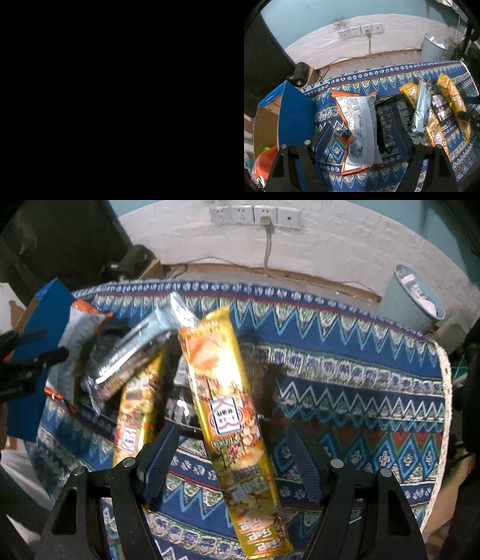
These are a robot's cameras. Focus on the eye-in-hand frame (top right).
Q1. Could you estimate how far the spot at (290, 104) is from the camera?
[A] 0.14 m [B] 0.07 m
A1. [A]

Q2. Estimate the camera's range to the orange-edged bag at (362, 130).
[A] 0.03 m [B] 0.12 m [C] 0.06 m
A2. [B]

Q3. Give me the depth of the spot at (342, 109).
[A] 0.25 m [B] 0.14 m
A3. [B]

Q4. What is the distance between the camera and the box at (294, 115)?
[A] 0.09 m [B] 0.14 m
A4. [B]

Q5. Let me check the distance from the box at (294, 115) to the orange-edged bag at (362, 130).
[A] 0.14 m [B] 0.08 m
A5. [A]

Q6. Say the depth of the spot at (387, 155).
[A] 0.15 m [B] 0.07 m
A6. [A]

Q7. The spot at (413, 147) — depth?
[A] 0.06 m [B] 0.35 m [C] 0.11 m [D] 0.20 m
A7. [A]

